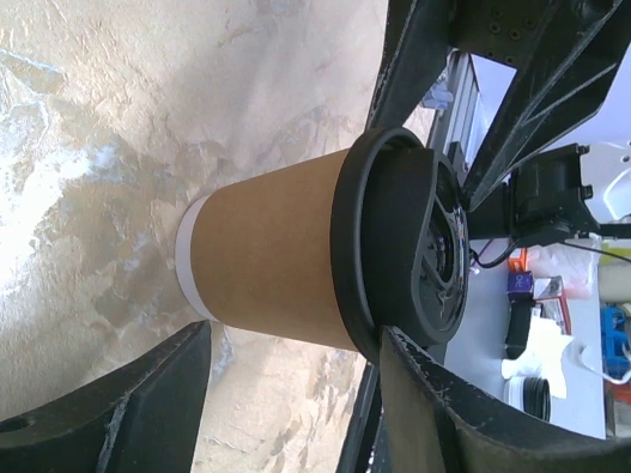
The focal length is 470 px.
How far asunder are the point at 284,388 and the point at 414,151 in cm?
15.9

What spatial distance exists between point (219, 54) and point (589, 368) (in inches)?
102.29

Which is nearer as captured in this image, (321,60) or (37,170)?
(37,170)

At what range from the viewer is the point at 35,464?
0.05m

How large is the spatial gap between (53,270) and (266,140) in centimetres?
13.8

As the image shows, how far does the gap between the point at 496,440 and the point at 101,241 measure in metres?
0.15

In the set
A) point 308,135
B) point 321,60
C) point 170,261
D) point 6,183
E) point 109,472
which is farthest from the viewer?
point 321,60

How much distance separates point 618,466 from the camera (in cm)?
3.7

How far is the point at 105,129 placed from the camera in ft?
0.57

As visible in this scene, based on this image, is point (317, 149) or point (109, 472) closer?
point (109, 472)

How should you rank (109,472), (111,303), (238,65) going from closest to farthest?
1. (109,472)
2. (111,303)
3. (238,65)

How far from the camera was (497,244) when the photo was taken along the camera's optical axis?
57.0cm

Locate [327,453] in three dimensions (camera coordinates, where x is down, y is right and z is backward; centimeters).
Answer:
(14.0, 0.8, -29.4)

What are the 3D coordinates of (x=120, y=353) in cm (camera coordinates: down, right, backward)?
(4.4, -7.3, -17.2)

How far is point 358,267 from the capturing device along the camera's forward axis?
0.461 feet

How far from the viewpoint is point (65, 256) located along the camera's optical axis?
15.7 cm

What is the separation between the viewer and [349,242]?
14.1cm

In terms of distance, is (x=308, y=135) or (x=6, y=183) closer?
(x=6, y=183)

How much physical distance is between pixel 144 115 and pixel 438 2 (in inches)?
5.16

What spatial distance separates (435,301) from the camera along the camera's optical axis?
163 mm

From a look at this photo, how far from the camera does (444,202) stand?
176mm

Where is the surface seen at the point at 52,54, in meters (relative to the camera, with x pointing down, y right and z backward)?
(-0.061, -0.089, -0.160)

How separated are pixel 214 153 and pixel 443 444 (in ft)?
0.60
